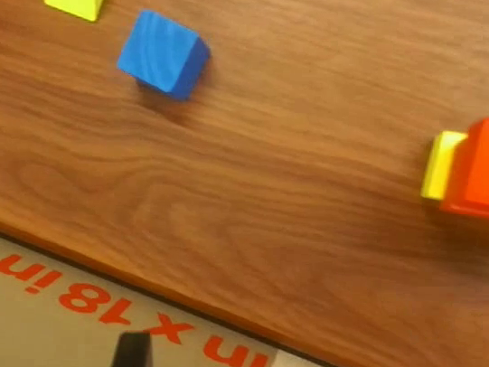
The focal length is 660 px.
If a crop mistakenly cut the blue cube at (x=164, y=56) out of the photo, which half was removed, left or right? Answer: left
Where would you grab the blue cube at (x=164, y=56), its right or left side, to pull it out toward the nearest side edge of the image? Answer: left
